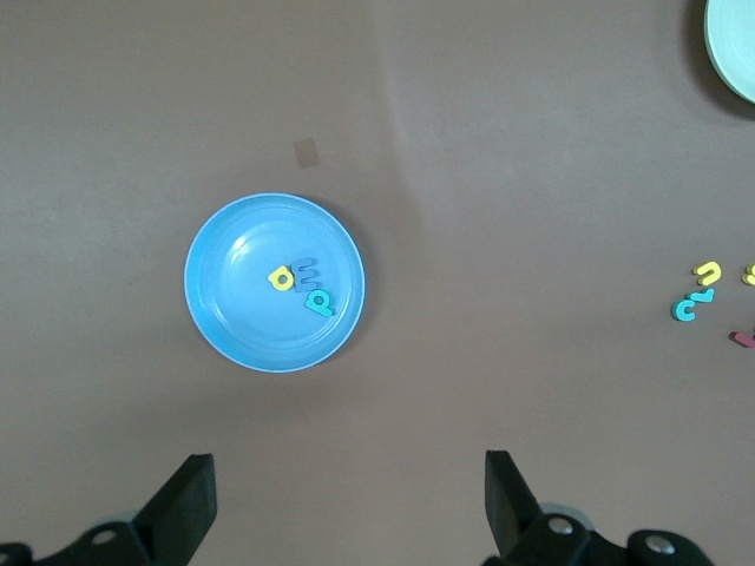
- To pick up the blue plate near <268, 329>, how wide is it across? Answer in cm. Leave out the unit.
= 19.8
